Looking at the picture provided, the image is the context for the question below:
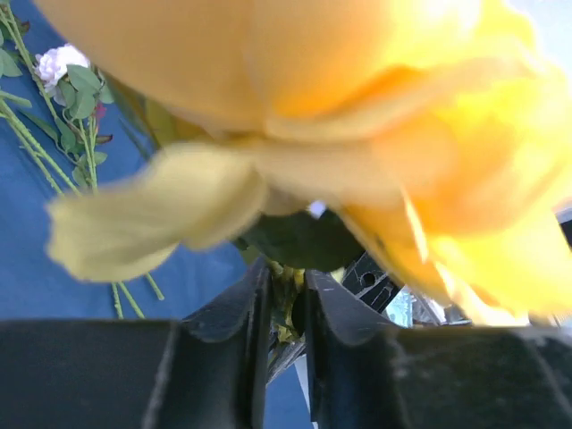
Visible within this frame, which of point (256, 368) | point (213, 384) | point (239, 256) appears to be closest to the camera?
point (213, 384)

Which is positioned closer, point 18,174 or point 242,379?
point 242,379

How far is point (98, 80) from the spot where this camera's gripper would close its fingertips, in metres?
0.453

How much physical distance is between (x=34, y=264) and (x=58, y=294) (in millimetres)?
40

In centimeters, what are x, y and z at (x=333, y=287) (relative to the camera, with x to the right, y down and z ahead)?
(1.3, 2.1, 10.4)

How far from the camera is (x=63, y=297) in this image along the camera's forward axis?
370 mm

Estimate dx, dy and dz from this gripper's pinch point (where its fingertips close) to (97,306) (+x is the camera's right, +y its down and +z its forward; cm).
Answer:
(-21.8, 8.4, 24.6)

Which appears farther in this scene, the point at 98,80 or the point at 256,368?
the point at 98,80

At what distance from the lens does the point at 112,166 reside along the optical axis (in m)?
0.489

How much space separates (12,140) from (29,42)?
164 mm

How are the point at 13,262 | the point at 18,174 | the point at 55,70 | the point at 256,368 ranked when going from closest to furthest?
the point at 256,368 → the point at 13,262 → the point at 18,174 → the point at 55,70

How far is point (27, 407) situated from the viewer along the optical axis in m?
0.030

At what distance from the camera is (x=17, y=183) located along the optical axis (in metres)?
0.382

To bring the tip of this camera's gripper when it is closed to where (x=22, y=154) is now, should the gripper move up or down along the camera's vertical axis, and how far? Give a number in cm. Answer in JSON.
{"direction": "up", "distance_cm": 9.0}

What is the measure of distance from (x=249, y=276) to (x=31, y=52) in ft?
1.753

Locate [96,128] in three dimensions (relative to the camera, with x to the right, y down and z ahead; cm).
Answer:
(-25.7, -11.6, 45.9)

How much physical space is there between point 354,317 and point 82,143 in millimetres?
477

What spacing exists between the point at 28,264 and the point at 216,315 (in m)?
0.372

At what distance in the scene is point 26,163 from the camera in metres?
0.398

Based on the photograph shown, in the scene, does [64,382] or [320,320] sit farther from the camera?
[320,320]

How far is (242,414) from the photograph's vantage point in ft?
0.223

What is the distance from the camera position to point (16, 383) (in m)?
0.031

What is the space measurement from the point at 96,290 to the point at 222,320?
0.386 meters

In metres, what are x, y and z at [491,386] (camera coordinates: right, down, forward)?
(0.018, 0.015, 0.030)

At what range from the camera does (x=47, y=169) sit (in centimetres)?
41.4

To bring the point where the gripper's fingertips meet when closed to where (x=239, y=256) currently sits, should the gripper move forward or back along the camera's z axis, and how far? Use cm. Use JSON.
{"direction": "forward", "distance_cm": 47.9}

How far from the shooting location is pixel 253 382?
0.074 m
